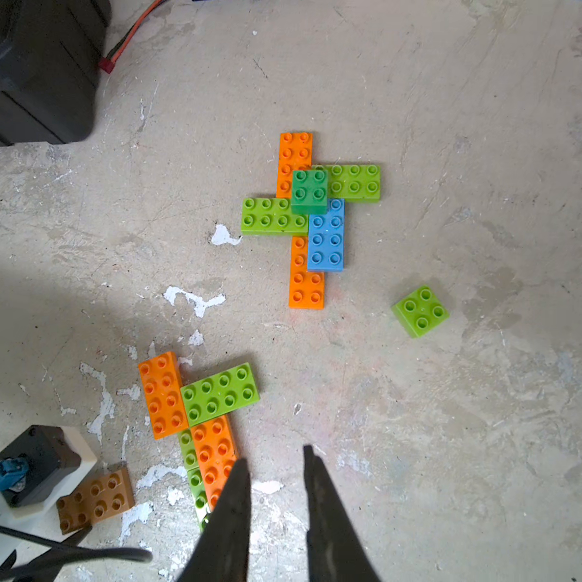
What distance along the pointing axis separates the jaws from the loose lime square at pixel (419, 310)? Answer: 178 millimetres
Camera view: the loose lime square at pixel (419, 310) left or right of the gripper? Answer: right
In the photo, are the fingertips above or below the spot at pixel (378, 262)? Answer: below
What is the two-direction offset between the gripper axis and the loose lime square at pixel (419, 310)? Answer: right: 120 millimetres, then down: 50 millimetres
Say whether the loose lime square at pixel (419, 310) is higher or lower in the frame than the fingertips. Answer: higher
